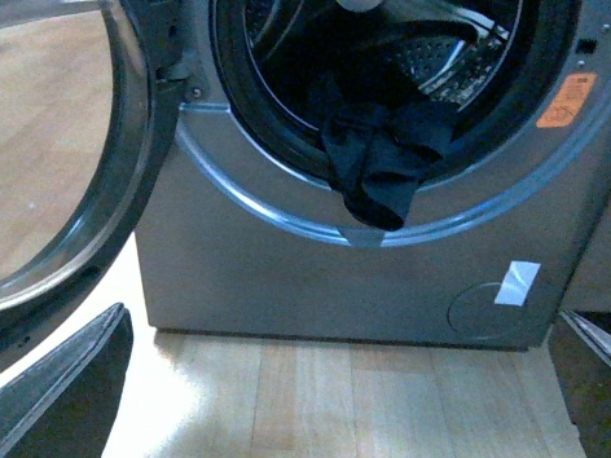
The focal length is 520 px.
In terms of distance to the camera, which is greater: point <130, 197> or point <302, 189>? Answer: Point <302, 189>.
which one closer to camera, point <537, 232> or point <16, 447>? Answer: I'd say point <16, 447>.
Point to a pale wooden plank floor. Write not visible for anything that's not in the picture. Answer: <391, 430>
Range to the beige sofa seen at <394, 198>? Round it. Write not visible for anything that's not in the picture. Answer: not visible
